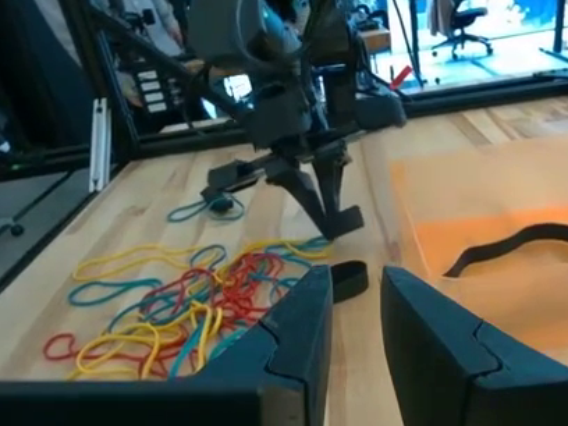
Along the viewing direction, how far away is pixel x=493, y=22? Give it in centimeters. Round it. Close to 387cm.
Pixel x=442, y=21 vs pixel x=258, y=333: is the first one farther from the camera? Yes.
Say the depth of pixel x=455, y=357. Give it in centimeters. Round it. Close to 6cm.
